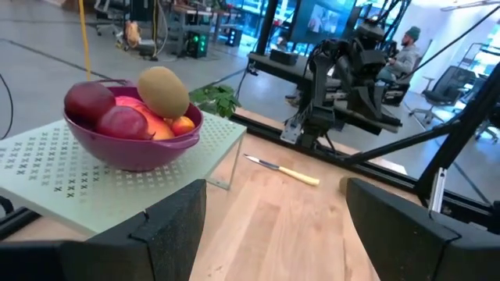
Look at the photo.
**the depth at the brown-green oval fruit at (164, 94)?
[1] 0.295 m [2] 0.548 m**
[1]

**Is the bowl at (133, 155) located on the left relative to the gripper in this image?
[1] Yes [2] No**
[1]

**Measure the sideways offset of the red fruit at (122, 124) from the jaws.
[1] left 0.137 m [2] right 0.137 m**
[1]

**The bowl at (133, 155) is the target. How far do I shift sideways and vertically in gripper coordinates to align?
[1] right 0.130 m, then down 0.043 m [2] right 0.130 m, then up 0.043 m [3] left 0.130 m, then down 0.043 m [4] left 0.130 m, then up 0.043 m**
[3]

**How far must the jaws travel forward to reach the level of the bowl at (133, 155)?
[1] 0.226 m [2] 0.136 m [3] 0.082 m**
[2]

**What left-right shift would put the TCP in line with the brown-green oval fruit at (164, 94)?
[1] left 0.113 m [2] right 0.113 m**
[1]

